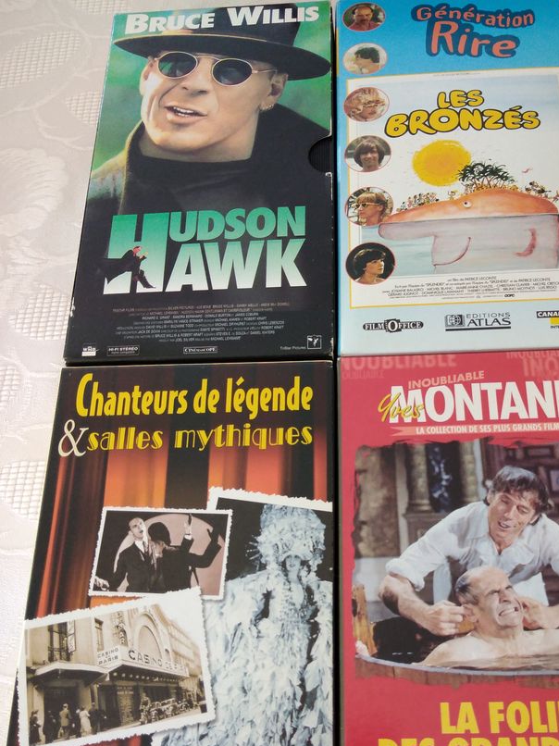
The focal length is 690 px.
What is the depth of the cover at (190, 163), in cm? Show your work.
Edges: (199, 8), (199, 360)
Actual size ~ 15.8 cm
Size in the image = 360 - 8 = 352 px
Distance = focal length * actual size / size in the image = 690 * 15.8 / 352 = 31.0 cm
